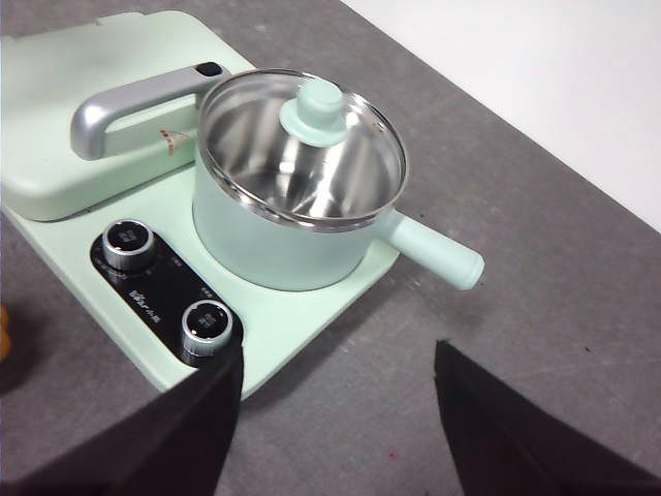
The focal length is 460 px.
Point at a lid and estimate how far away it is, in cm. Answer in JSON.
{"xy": [343, 169], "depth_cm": 38.3}
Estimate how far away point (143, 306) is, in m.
0.32
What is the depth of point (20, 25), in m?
0.53
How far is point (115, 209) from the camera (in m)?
0.36
